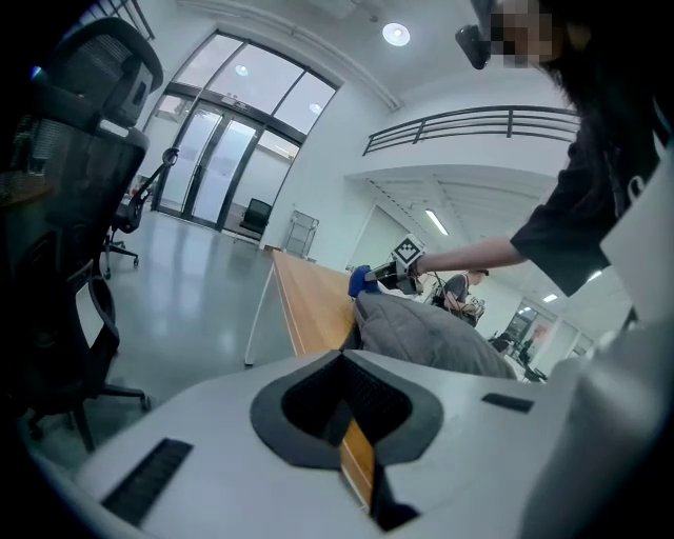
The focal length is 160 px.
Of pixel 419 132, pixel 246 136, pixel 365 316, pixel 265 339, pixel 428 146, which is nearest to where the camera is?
pixel 365 316

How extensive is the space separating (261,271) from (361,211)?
3053mm

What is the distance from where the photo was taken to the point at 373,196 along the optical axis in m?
4.167

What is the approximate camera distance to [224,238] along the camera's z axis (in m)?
2.880

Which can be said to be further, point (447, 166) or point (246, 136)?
point (246, 136)

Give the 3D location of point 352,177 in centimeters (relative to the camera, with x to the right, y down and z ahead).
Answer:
(29.6, -223.3, 347.4)

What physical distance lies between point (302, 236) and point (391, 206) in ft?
9.504

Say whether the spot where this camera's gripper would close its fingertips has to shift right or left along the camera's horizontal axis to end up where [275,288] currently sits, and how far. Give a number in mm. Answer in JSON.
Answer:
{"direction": "left", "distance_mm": 342}

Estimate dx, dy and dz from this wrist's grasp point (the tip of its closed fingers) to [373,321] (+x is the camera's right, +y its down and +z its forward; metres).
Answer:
(0.057, 0.047, 0.188)

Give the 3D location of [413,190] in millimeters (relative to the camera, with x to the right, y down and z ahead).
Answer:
(1653, -1817, 3168)

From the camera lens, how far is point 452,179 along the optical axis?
2.055 meters

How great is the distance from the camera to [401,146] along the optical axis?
7.636ft

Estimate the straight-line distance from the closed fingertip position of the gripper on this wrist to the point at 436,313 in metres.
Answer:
0.274

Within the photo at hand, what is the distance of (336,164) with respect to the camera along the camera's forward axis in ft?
11.198

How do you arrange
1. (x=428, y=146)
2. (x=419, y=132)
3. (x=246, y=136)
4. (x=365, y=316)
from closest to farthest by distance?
1. (x=365, y=316)
2. (x=428, y=146)
3. (x=419, y=132)
4. (x=246, y=136)

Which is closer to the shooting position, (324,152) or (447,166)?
(447,166)

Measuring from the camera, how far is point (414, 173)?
2.162 metres

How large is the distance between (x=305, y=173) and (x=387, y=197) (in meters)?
2.451

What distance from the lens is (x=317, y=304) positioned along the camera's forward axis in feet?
1.462

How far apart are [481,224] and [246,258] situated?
15.566ft

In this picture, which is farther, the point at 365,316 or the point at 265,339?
the point at 265,339

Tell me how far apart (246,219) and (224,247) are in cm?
89.5

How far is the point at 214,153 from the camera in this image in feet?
7.662

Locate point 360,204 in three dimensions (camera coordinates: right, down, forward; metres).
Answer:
(0.563, -1.784, 4.095)

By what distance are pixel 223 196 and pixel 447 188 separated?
4471 millimetres

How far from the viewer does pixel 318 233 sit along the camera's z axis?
12.595 feet

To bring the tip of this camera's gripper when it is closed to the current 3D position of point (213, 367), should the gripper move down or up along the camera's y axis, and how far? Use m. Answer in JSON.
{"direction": "down", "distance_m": 0.557}
